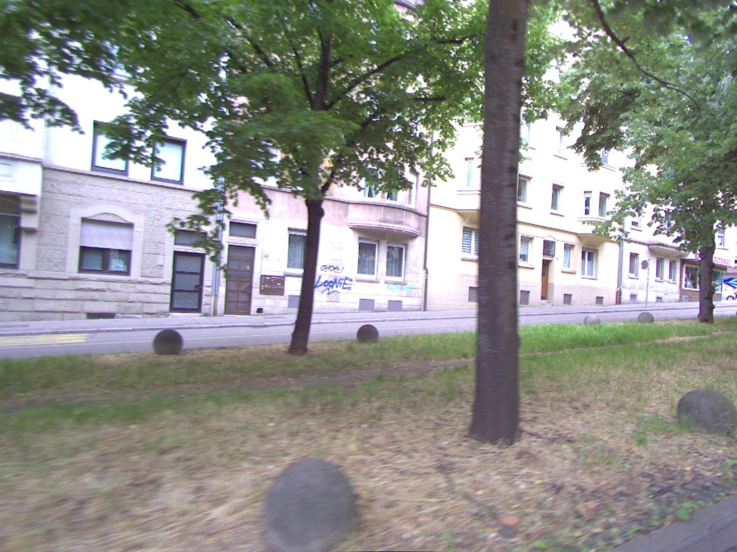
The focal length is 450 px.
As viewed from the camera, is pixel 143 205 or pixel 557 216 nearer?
pixel 143 205

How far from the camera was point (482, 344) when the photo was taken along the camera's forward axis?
3.50 metres

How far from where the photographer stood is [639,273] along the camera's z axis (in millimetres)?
31309

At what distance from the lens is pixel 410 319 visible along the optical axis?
54.3 ft

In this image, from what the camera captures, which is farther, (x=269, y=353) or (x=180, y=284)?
(x=180, y=284)

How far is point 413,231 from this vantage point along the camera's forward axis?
840 inches

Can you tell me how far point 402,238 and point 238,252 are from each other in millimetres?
7434

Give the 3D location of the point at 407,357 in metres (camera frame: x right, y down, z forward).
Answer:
(0.67, 1.34, 7.69)

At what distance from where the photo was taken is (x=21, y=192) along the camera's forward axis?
14.1 meters

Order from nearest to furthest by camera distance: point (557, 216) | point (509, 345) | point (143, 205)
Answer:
point (509, 345)
point (143, 205)
point (557, 216)

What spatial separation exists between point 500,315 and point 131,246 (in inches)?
613

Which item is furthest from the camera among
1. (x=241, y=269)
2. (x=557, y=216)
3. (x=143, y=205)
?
(x=557, y=216)

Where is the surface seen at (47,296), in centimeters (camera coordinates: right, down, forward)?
(-1013, 63, 1499)

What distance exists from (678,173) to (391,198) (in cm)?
1262

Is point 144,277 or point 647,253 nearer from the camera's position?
point 144,277

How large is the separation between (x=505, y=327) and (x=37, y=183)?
16282mm

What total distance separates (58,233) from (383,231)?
39.2 feet

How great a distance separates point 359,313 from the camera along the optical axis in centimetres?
1838

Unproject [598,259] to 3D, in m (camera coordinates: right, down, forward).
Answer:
(14.98, -1.06, 28.71)

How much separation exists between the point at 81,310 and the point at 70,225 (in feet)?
8.78

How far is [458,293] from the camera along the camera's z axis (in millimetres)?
22818

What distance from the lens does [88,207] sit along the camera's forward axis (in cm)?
1541

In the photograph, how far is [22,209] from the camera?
567 inches
